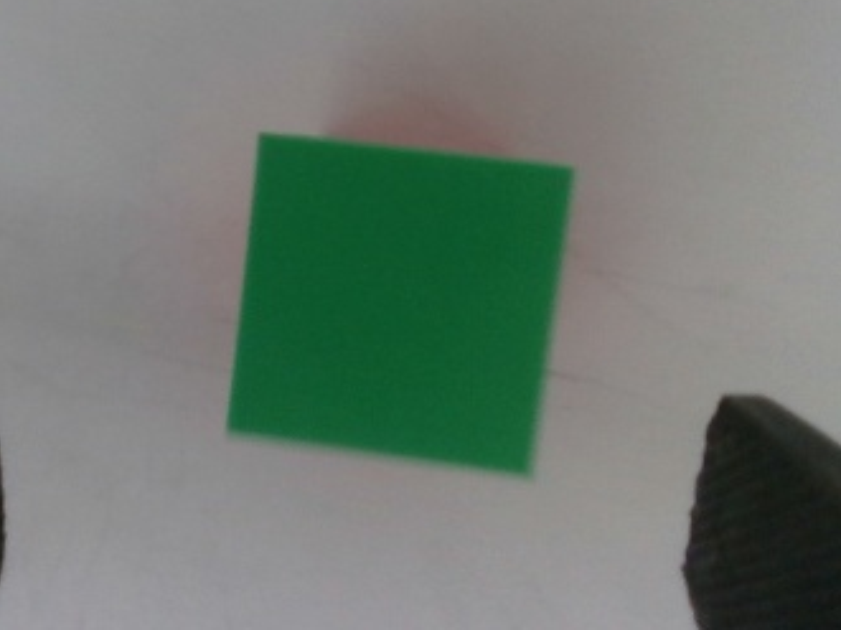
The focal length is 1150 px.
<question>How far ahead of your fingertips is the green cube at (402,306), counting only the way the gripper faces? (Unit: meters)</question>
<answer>0.063</answer>
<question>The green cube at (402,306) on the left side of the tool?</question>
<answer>no</answer>
